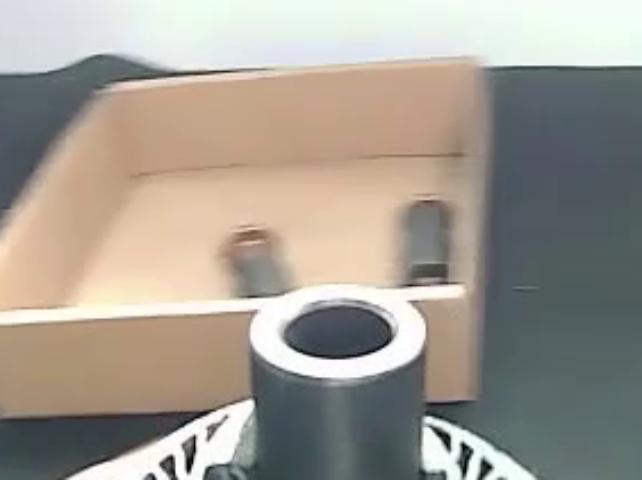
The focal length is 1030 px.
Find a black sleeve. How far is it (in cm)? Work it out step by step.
Location: (335, 474)
Endpoints: (256, 458), (420, 458)
Apparent span = 420 − 256 = 164 px
Actual span ≈ 1.9 cm
Distance from the camera = focal length × actual span / apparent span = 1030 × 1.9 / 164 = 11.9 cm
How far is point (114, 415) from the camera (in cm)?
33.5
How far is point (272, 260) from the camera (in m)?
0.367
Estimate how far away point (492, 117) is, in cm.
46.6
